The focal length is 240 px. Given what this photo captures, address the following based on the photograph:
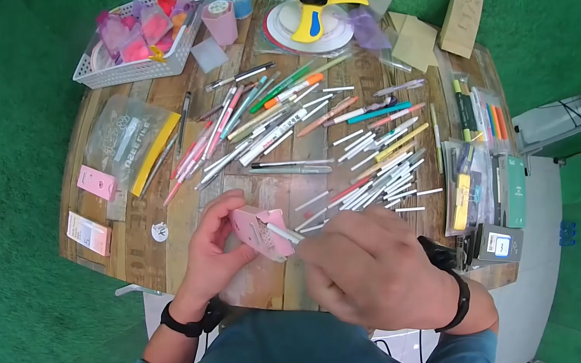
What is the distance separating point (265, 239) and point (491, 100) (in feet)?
2.036

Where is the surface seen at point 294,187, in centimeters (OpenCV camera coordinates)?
(0.7, 1.1, 40.5)

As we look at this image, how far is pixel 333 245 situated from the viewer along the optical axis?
0.148m

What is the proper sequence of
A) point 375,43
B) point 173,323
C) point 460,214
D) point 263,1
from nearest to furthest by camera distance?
point 173,323 → point 460,214 → point 375,43 → point 263,1

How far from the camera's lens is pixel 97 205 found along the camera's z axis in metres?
0.396

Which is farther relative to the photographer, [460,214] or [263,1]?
[263,1]

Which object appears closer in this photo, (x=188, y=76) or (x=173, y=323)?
(x=173, y=323)

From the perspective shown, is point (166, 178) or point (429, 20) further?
point (429, 20)

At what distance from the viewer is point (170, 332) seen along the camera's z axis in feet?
0.886

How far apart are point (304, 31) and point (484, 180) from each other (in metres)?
0.445

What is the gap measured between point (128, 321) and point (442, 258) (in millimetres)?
1245

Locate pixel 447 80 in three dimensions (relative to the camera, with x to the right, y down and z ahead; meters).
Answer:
(0.369, -0.242, 0.440)

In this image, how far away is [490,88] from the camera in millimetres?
437

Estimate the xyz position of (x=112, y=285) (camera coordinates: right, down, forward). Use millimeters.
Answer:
(-815, 465, 790)

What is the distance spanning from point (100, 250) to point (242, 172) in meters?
0.349

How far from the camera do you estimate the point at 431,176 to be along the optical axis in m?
0.404

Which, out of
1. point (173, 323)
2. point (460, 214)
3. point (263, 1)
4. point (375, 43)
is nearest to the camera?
point (173, 323)

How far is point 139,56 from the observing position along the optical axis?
41.1 centimetres

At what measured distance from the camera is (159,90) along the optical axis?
44.0 centimetres

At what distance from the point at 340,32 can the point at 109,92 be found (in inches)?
22.20

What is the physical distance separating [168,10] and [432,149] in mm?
688

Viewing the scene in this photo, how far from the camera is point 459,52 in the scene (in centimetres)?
42.7

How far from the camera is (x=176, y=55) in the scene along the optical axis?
0.397 m
